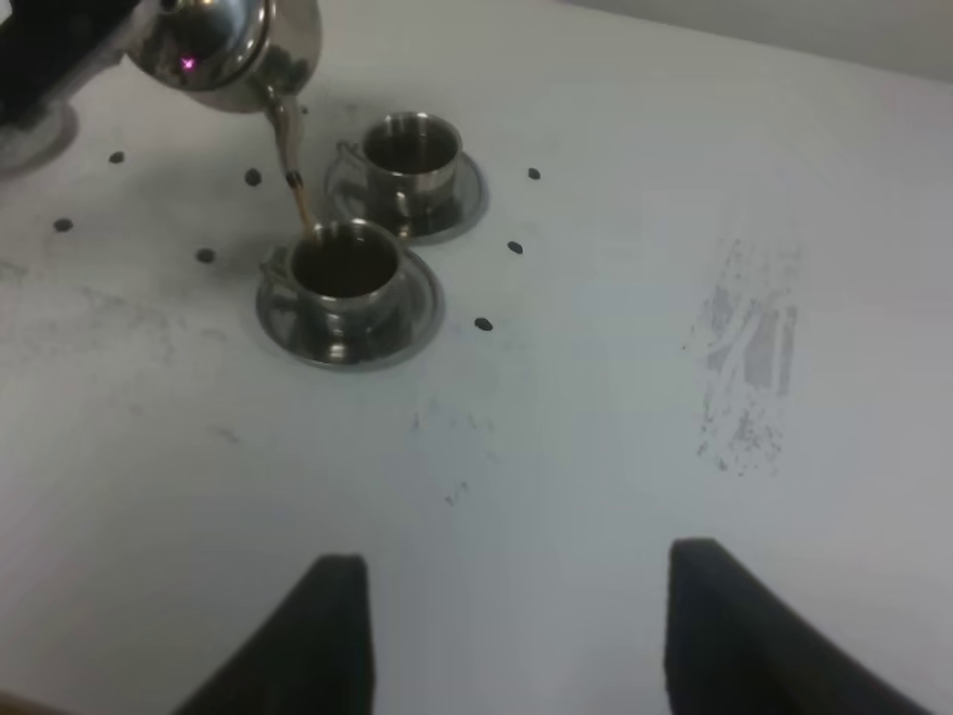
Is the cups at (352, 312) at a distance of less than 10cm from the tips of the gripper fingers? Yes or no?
no
